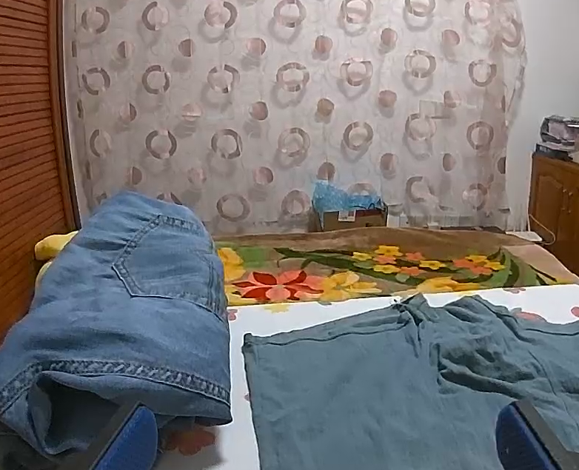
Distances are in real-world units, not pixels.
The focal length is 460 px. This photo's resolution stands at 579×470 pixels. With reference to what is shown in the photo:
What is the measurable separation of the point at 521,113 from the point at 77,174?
2.196 metres

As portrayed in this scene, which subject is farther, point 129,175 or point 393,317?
point 129,175

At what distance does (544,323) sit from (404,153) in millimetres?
1745

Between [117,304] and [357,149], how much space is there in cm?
188.5

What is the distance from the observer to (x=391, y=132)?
207.4 centimetres

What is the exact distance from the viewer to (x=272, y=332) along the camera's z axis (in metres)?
0.473

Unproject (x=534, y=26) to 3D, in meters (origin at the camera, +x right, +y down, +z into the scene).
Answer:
(1.178, -1.083, 1.899)

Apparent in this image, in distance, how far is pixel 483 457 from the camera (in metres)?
0.278

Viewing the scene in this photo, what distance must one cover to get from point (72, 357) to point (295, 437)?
0.168 m

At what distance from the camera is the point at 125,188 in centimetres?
213.0

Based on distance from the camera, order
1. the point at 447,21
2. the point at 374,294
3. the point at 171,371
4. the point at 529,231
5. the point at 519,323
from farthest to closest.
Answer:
the point at 529,231
the point at 447,21
the point at 374,294
the point at 519,323
the point at 171,371

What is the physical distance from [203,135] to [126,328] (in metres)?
1.875

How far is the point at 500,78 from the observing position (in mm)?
1962

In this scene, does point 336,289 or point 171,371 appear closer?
point 171,371

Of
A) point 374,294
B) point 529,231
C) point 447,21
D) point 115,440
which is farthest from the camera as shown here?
point 529,231

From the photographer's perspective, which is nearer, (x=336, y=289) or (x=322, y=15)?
(x=336, y=289)

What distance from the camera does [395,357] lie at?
0.406m

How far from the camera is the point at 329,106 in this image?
204.5 centimetres

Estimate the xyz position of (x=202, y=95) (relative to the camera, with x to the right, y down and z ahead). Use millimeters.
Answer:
(-399, -638, 2018)

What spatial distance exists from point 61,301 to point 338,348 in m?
0.254

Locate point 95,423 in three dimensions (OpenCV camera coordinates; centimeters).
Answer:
(-12.4, 11.4, 25.3)

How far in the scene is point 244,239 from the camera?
1.499 metres

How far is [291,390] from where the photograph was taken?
1.214ft
